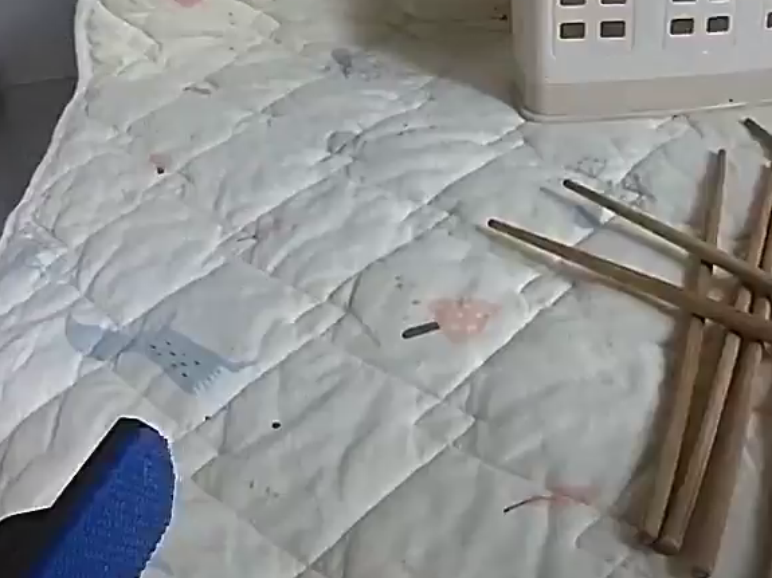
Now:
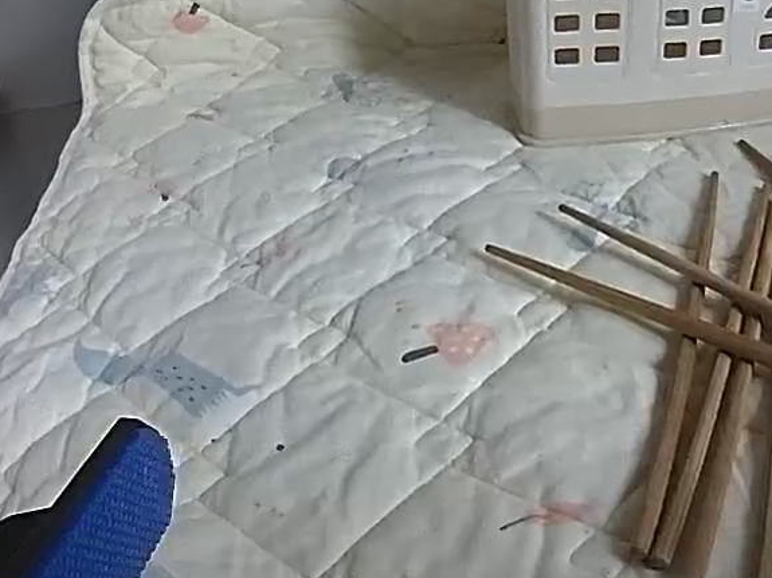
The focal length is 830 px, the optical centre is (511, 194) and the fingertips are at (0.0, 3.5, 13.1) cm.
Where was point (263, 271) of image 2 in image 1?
[260, 245]
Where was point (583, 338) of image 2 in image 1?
[588, 316]
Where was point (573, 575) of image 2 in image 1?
[579, 560]
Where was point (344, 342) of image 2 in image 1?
[342, 318]
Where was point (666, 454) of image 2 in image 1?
[674, 437]
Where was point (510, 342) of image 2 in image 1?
[514, 319]
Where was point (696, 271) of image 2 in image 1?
[703, 248]
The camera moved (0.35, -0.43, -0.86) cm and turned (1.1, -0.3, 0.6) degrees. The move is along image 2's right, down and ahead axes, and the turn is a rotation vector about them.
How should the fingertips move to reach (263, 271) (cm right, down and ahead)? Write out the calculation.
Same point in image 1: (260, 245)
Lens distortion: small
With the camera's turn undone = (260, 245) rotated by (-1.1, 0.3, -0.6) degrees = (265, 264)
Disparity in y = 264 - 271 = -7 px, too small to triangulate
Depth ≈ 37.4 cm
Right of the camera ≈ -11.6 cm
Down from the camera ≈ 3.6 cm
Offset = (right, down, depth) - fingertips = (-11.6, 3.6, 37.4) - (0.0, 3.5, 13.1) = (-11.6, 0.1, 24.3) cm
Would closing now pinch that exact spot? no
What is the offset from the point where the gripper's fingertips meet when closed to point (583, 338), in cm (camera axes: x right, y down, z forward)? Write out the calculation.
Same point in image 1: (588, 316)
Lens distortion: small
With the camera's turn undone = (588, 316) rotated by (-1.1, 0.3, -0.6) degrees = (594, 332)
Disparity in x = 594 - 583 = 11 px
Pixels from centre = 594 - 511 = 83 px
Depth = (focal length * move right - pixels from centre * move ahead) / disparity = (830 * 0.35 - 83 * (-0.86)) / 11 = (290.5 - (-71.38)) / 11 = 361.88 / 11 = 32.9 cm
Right of the camera = (x - centre x) * depth / focal length = (583 - 511) * 32.9 / 830 = 2.9 cm
Down from the camera = (y - centre y) * depth / focal length = (338 - 194) * 32.9 / 830 = 5.7 cm
Offset = (right, down, depth) - fingertips = (2.9, 5.7, 32.9) - (0.0, 3.5, 13.1) = (2.9, 2.2, 19.8) cm
Would closing now pinch that exact spot? no
